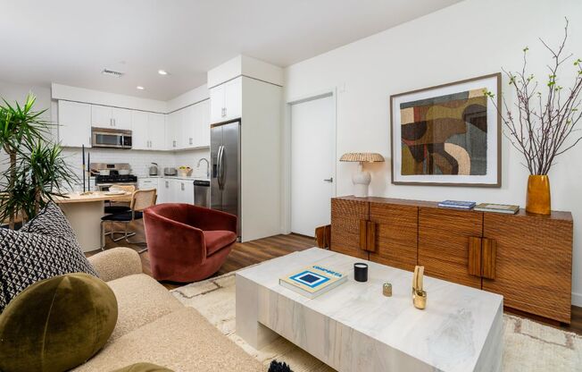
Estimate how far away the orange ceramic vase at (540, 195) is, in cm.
207.6
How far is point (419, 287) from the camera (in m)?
1.270
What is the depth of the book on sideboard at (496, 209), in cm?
222.1
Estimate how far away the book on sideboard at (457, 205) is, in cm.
242.3
